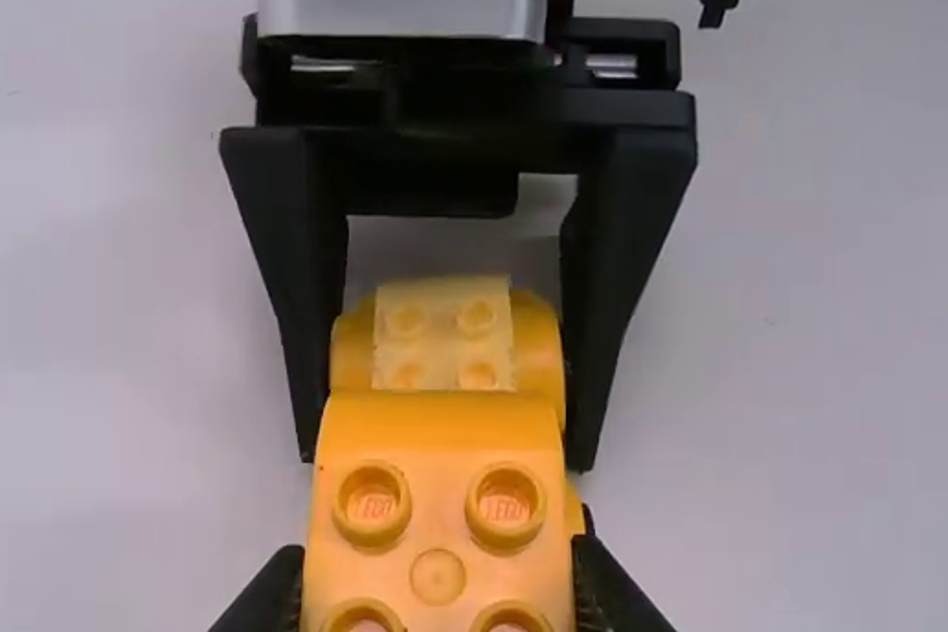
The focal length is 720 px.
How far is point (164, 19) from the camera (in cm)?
30.9
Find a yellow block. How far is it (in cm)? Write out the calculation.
Pixel: (438, 618)
Opposite edges: (304, 574), (570, 574)
Apparent span = 570 − 304 = 266 px
True span ≈ 3.1 cm
Depth = focal length × true span / apparent span = 720 × 3.1 / 266 = 8.4 cm
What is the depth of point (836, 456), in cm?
18.1
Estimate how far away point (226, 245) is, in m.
0.234
